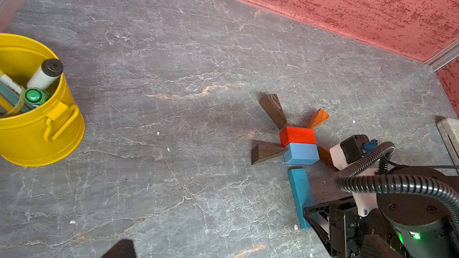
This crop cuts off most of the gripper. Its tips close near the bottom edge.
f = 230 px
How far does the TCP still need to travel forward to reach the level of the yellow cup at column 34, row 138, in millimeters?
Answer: 140 millimeters
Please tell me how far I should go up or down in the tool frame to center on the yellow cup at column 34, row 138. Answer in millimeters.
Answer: 37 millimeters down
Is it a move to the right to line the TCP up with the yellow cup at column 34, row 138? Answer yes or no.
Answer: no
